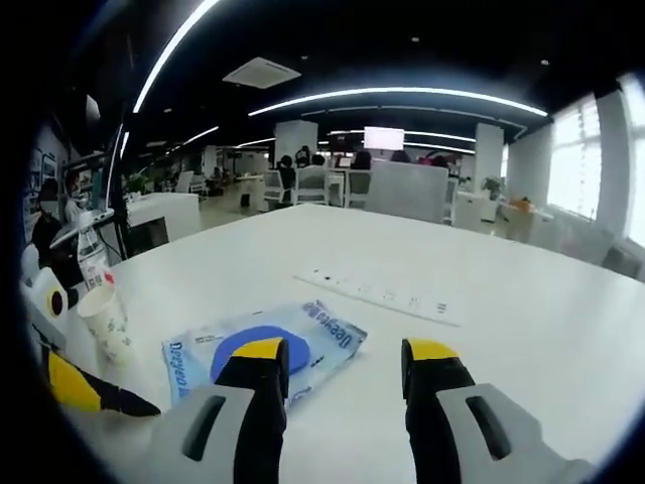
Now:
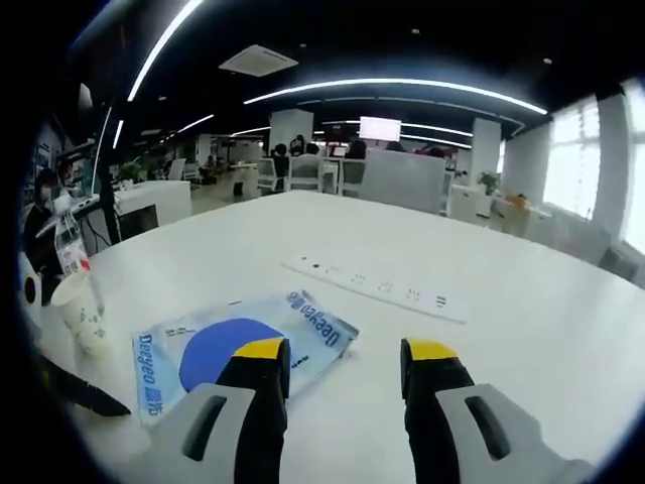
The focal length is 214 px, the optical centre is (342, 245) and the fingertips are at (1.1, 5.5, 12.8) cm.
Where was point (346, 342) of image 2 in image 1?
[356, 344]
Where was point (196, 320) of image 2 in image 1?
[221, 328]
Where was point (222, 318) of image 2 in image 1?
[247, 326]
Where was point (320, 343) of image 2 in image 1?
[335, 345]
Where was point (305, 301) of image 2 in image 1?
[320, 310]
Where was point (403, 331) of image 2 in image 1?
[405, 332]
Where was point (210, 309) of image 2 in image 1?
[233, 318]
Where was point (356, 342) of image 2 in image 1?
[364, 343]
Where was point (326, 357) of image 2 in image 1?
[339, 357]
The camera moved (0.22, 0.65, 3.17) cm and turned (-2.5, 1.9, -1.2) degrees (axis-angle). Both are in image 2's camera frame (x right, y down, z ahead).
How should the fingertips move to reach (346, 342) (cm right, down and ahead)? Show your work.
Match in image 1: (356, 344)
Lens distortion: too large to triangulate
Depth ≈ 17.5 cm
Right of the camera ≈ 0.3 cm
Down from the camera ≈ 8.5 cm
From the fingertips = (right, down, depth) − fingertips = (0.3, 8.5, 17.5) − (1.1, 5.5, 12.8) = (-0.8, 3.0, 4.7) cm
Would the fingertips close on that exact spot? no
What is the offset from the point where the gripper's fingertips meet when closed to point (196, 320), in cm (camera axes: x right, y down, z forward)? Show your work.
Match in image 1: (221, 328)
Lens distortion: too large to triangulate
Depth ≈ 17.2 cm
Right of the camera ≈ -15.1 cm
Down from the camera ≈ 7.7 cm
From the fingertips = (right, down, depth) − fingertips = (-15.1, 7.7, 17.2) − (1.1, 5.5, 12.8) = (-16.2, 2.2, 4.4) cm
Would the fingertips close on that exact spot? no
